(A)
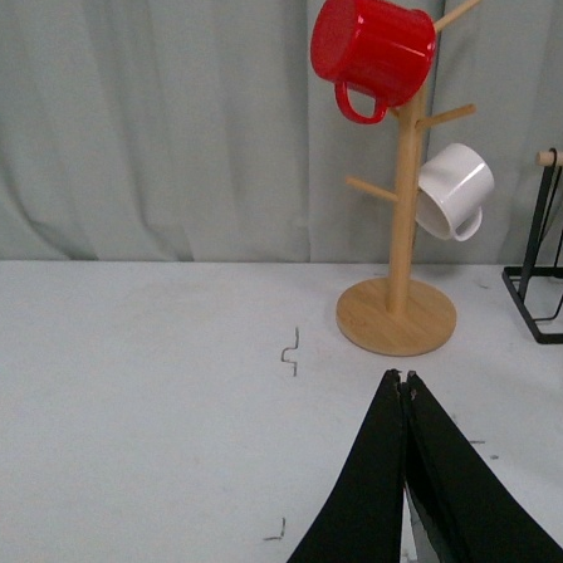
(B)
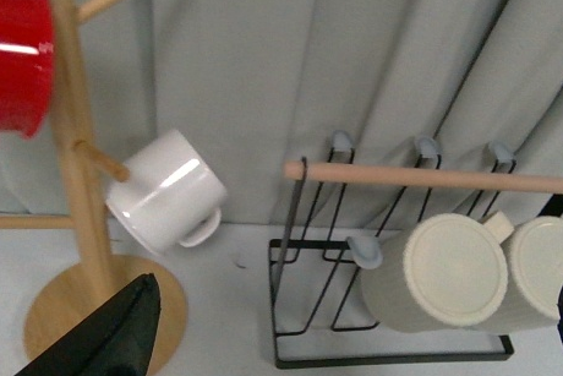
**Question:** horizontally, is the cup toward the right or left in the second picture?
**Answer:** left

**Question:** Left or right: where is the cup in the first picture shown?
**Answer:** right

